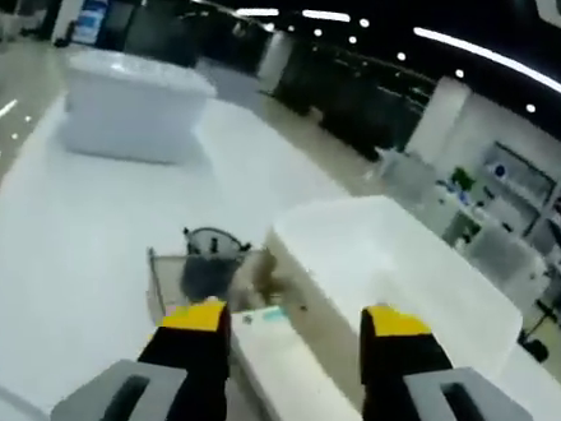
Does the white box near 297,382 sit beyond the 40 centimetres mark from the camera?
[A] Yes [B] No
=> B
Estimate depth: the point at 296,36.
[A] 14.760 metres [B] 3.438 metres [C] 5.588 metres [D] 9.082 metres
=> C
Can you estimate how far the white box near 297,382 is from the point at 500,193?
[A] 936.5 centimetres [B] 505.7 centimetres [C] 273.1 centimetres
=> B
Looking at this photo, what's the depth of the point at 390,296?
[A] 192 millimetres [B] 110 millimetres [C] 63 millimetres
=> A
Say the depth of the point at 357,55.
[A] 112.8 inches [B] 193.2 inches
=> B
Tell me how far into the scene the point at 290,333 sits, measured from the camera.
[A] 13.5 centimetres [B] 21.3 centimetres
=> B
